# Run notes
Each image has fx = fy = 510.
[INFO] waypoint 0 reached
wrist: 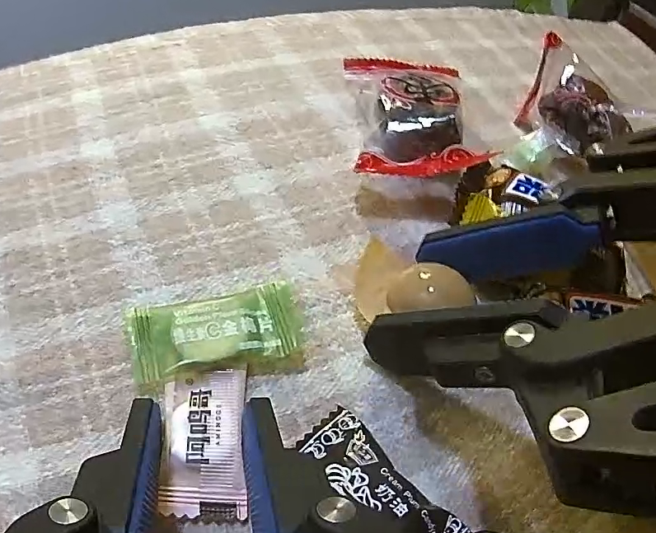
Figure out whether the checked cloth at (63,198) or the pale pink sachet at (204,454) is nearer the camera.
pale pink sachet
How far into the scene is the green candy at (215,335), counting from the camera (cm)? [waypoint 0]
13.5
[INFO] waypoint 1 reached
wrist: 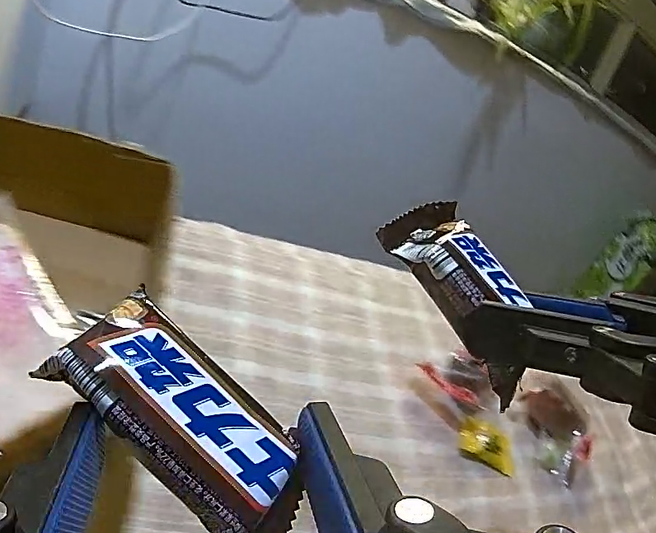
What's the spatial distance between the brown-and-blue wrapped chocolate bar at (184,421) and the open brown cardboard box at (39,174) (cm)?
24.2
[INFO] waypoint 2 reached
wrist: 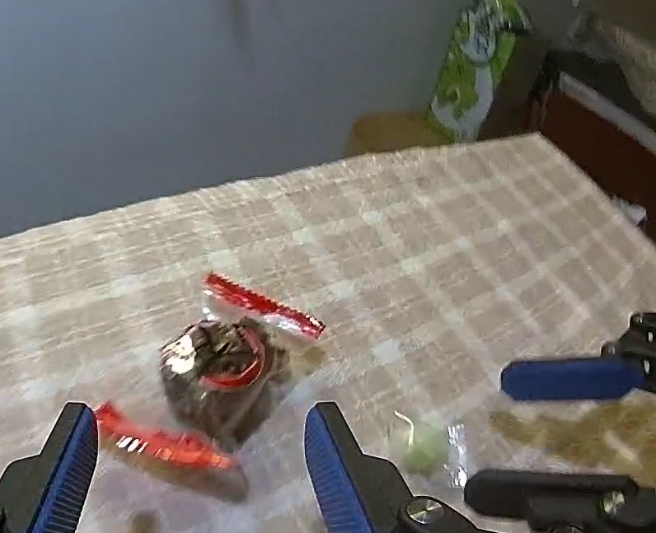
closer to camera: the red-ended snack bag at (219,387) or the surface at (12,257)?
red-ended snack bag at (219,387)
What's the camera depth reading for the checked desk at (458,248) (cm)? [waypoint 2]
29.5
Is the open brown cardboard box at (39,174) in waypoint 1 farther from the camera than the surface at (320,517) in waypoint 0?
Yes
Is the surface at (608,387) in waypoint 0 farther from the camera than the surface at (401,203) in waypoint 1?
No
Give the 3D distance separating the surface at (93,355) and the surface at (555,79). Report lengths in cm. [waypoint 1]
87.0
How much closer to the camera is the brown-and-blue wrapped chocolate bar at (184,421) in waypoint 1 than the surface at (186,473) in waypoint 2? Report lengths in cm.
6.3
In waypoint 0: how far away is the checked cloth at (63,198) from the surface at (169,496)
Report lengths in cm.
10.9
